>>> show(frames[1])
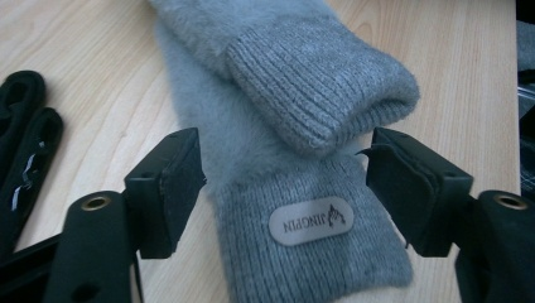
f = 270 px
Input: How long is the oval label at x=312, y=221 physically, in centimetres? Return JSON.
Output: {"value_cm": 4.3}
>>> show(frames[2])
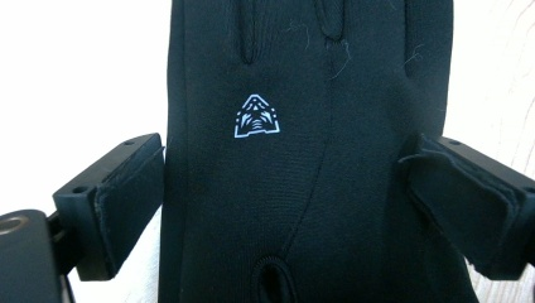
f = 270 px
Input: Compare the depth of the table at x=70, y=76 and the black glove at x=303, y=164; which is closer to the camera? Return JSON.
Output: {"value": "black glove"}
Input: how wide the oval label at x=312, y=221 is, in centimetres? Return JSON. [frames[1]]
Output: {"value_cm": 1.8}
